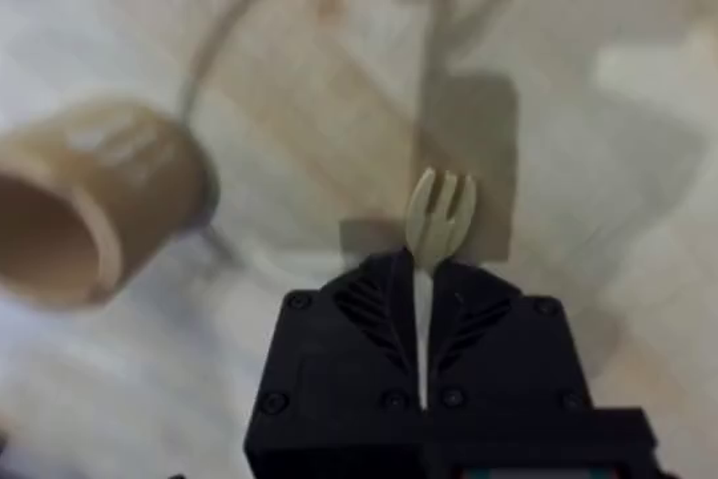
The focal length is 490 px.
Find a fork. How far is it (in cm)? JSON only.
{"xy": [436, 229], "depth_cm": 20.3}
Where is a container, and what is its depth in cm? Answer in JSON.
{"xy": [88, 200], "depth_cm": 13.4}
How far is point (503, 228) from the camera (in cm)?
19.7
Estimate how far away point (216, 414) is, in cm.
26.6
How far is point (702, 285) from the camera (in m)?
0.207
